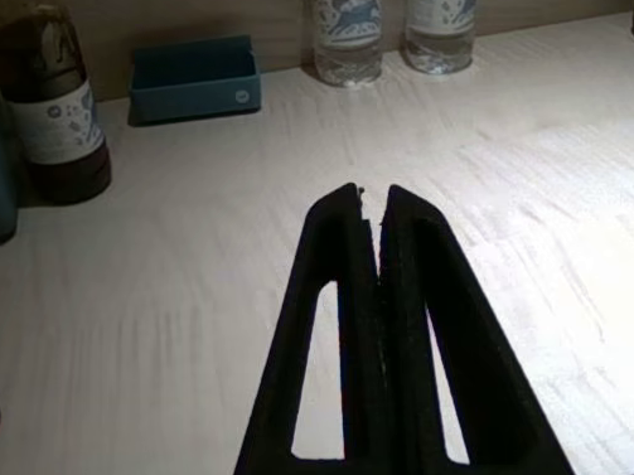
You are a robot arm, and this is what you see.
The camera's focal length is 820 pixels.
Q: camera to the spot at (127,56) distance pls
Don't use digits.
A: Seventy-six centimetres
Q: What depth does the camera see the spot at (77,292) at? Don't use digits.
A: Fifty-five centimetres
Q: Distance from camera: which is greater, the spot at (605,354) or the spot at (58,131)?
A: The spot at (58,131)
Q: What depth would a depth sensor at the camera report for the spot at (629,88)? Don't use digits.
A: Seventy-four centimetres
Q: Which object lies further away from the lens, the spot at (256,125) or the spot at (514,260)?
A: The spot at (256,125)
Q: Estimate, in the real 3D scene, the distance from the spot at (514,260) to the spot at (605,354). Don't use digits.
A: Ten centimetres
